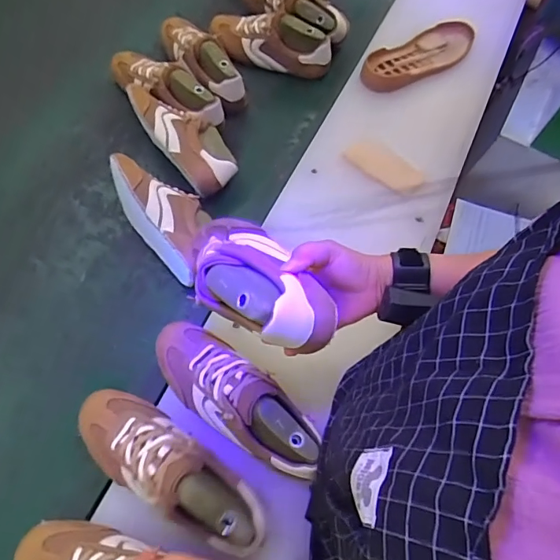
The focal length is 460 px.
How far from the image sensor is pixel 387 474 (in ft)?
0.82

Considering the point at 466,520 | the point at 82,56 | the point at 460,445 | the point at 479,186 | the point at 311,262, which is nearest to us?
the point at 466,520

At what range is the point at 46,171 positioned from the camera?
0.78m

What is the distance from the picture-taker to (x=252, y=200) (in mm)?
772

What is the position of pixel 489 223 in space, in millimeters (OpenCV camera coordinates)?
(467, -125, 1024)

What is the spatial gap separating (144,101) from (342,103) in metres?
0.35

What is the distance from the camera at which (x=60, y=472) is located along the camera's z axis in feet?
1.89

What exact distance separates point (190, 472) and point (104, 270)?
37.5 cm

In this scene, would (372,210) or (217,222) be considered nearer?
(217,222)

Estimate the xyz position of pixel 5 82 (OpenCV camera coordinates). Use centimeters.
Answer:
(-78.4, -56.4, 131.0)

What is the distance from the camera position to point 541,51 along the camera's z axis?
100.4 cm

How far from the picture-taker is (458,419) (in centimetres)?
23.5

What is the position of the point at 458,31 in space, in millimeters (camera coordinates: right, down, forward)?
(348, -484, 893)

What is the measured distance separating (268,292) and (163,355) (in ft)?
0.74

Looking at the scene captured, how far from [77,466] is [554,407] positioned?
558 millimetres

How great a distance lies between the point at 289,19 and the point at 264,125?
0.20m

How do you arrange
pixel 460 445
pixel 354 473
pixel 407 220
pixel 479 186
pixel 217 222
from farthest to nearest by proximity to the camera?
pixel 479 186 > pixel 407 220 > pixel 217 222 > pixel 354 473 > pixel 460 445

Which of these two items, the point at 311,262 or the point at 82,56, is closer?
the point at 311,262

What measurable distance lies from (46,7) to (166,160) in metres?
0.85

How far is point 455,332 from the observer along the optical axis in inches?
11.00

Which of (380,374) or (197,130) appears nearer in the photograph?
(380,374)

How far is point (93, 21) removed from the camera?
1.33 m

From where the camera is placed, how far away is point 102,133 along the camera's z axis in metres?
0.84
